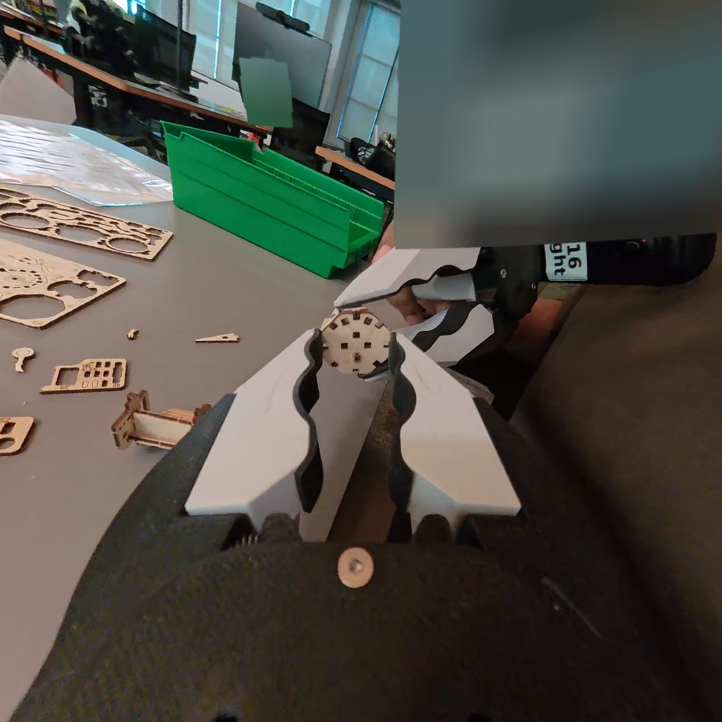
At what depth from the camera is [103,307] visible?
0.801 feet

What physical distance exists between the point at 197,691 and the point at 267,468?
3.6cm

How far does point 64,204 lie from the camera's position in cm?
34.3

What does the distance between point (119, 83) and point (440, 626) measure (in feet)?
8.028

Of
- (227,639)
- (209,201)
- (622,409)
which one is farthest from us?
(209,201)

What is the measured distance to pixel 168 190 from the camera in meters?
0.495

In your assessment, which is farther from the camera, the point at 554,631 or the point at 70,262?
the point at 70,262

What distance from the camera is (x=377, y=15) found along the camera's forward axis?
4.966 metres

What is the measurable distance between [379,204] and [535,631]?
0.608 m

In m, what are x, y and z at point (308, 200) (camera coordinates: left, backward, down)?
(0.068, -0.391, -0.208)

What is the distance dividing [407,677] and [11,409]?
229 mm

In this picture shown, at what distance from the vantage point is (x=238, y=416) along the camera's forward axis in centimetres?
8.5

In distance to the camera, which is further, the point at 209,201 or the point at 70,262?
the point at 209,201

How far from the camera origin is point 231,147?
52.6cm

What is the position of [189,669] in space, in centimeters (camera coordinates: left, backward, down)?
(2.3, -4.0, 4.1)

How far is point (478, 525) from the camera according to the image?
6.0 cm

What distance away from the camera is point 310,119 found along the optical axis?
2.700 metres

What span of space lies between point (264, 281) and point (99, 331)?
7.31 inches

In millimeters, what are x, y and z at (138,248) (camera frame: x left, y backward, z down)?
(243, -331, -123)

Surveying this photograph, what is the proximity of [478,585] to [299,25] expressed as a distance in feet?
21.606

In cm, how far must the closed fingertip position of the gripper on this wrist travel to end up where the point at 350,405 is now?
11.8

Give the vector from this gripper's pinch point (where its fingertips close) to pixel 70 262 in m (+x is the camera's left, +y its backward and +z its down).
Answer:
(0.257, -0.115, -0.073)

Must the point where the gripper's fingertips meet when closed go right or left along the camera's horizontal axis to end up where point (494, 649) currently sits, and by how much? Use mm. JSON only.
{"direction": "right", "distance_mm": 18}

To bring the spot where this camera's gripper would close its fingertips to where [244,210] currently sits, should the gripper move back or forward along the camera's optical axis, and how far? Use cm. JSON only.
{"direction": "forward", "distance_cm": 27.5}

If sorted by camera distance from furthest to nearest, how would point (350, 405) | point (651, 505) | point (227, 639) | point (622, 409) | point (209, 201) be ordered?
point (209, 201) → point (350, 405) → point (622, 409) → point (651, 505) → point (227, 639)

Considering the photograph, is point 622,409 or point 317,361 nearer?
point 317,361

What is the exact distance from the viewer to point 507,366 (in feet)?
1.127
